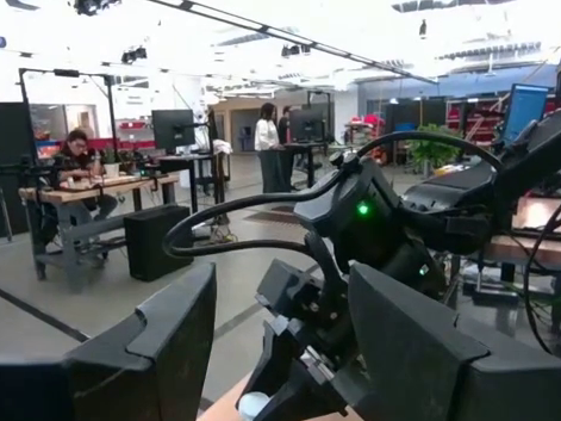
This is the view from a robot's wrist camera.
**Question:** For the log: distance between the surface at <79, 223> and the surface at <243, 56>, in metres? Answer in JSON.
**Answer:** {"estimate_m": 3.278}

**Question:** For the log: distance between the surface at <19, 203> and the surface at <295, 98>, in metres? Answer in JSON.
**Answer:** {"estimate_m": 3.884}

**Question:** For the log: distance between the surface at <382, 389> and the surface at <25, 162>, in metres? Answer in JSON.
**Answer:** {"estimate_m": 4.157}

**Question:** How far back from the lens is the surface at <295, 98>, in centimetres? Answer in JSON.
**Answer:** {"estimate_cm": 565.4}

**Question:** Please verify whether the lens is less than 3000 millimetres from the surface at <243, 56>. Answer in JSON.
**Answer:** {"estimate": false}

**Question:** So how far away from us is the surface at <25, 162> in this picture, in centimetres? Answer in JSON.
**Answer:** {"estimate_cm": 344.0}

